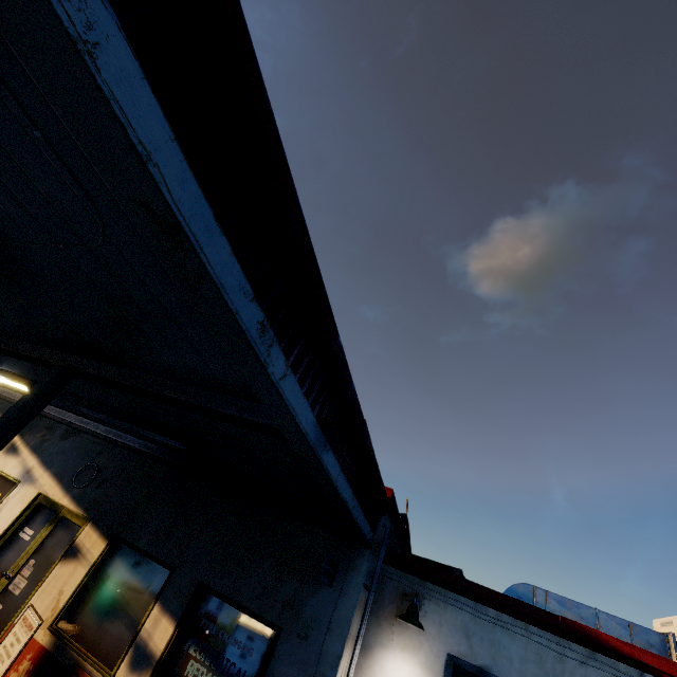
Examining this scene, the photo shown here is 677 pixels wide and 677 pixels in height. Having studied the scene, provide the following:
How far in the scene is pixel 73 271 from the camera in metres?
2.80

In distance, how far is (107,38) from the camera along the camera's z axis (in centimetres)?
109

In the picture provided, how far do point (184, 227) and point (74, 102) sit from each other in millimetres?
509

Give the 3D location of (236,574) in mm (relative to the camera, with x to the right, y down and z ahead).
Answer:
(-1782, 4128, 5910)

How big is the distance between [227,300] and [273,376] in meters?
0.67

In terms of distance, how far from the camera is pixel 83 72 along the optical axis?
42.1 inches

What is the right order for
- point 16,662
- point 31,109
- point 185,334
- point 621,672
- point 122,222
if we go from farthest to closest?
point 16,662
point 621,672
point 185,334
point 122,222
point 31,109

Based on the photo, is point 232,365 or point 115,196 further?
point 232,365

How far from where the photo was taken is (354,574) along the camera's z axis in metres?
5.56

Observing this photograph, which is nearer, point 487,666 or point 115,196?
point 115,196

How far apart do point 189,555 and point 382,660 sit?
12.3 ft

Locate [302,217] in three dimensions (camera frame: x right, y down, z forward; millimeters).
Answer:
(-230, -762, 2129)

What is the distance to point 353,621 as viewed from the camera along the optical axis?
5.27 meters

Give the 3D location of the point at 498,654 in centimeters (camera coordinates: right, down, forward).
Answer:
(248, 489, 524)

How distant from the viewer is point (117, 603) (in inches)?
238

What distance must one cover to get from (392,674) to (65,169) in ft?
24.6

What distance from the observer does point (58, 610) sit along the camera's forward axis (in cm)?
611

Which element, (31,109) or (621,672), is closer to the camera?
(31,109)

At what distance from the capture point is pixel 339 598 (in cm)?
538

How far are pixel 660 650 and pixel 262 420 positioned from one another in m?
8.04

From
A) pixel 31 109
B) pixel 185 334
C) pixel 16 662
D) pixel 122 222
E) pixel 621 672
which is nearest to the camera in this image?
pixel 31 109

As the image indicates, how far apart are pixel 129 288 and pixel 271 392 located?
1430 millimetres

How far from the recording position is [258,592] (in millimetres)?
5664
